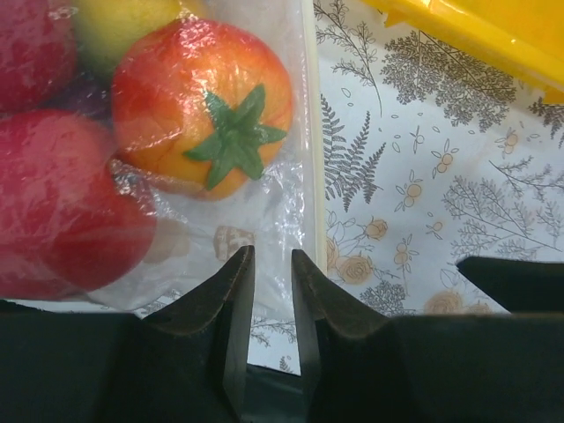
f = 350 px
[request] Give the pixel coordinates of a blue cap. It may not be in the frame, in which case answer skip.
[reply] skip
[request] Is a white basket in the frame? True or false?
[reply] false
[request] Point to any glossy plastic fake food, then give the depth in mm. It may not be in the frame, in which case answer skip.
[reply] [202, 101], 131 mm
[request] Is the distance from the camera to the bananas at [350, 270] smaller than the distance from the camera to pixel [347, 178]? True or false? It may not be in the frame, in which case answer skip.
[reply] skip
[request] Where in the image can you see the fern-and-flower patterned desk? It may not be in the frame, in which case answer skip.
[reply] [441, 176]
